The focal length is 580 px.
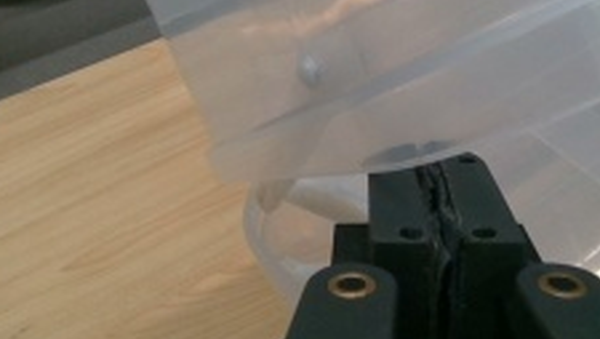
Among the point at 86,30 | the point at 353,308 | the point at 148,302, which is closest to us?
the point at 353,308

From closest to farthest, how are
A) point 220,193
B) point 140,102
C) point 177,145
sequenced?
1. point 220,193
2. point 177,145
3. point 140,102

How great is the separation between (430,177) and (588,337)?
0.054 meters

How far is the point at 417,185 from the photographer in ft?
0.332

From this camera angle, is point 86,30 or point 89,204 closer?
point 89,204

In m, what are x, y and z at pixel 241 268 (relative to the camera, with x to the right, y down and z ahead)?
(-0.031, 0.054, 0.324)

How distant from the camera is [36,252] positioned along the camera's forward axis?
34.8cm

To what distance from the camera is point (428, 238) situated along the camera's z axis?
8.1 centimetres

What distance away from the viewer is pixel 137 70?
1.506 ft

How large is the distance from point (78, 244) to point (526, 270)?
318mm

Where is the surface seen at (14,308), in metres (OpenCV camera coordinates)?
(-0.150, 0.073, 0.323)

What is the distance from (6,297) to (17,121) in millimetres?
152

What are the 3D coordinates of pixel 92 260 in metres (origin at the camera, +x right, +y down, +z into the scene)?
(-0.116, 0.051, 0.339)

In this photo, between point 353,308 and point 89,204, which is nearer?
point 353,308

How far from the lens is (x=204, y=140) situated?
397 mm

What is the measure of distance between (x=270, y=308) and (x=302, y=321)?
24.5 centimetres

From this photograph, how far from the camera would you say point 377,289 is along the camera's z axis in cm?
7.2

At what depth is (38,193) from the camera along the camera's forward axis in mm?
380

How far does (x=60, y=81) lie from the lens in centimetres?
45.9

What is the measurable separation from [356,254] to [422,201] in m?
0.014

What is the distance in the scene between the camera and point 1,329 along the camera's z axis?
12.42 inches

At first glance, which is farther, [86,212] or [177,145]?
[177,145]

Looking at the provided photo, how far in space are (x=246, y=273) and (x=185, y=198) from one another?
70 mm
